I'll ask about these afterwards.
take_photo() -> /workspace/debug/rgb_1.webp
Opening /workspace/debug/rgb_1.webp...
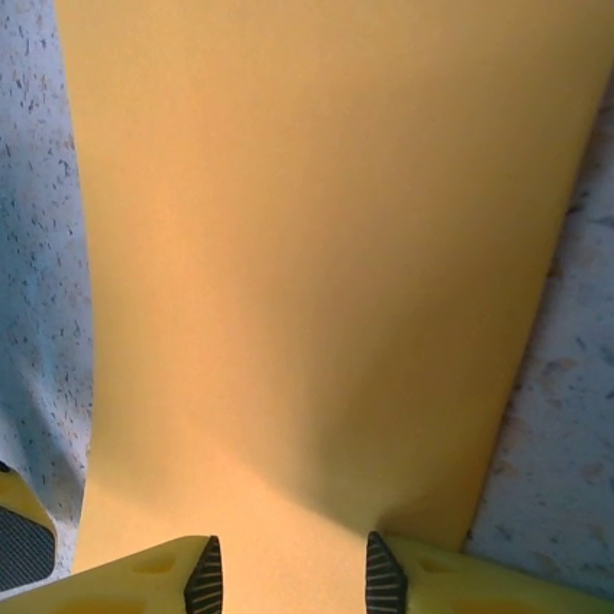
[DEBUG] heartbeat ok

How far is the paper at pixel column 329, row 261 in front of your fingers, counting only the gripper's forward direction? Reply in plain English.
Roughly 1.5 cm.
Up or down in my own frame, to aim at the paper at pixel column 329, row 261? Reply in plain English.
The answer is up.
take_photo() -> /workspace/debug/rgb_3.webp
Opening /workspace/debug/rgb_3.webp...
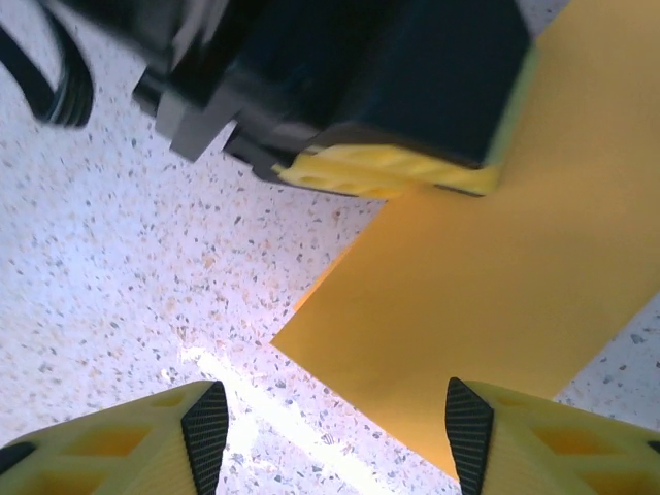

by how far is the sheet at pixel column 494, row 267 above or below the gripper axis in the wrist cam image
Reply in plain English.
Should be 0.9 cm up.
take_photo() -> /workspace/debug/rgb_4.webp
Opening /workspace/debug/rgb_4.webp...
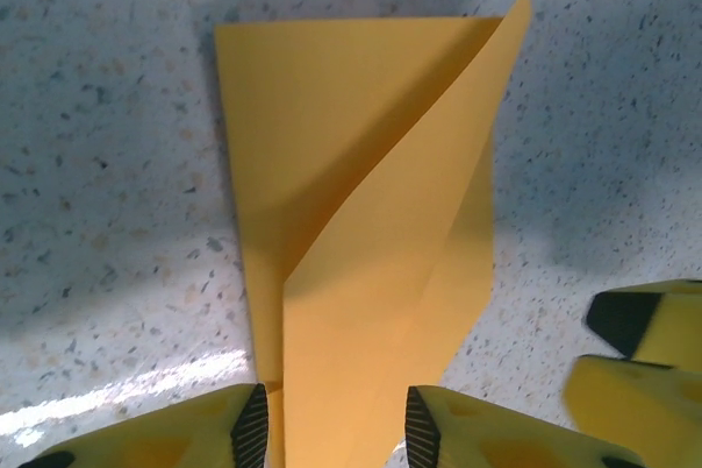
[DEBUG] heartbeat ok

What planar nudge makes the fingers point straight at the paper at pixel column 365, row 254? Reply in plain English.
Roughly 0.8 cm right and 1.3 cm up.
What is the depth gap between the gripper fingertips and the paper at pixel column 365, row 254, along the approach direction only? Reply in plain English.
That'd be 4.2 cm.
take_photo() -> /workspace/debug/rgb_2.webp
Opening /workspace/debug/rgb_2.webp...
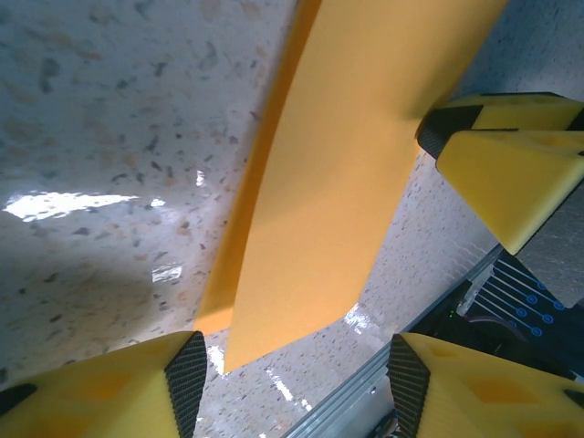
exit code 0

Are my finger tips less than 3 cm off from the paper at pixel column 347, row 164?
no
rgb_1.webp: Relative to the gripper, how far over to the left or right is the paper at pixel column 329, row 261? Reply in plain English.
Roughly 0.5 cm right for the paper at pixel column 329, row 261.
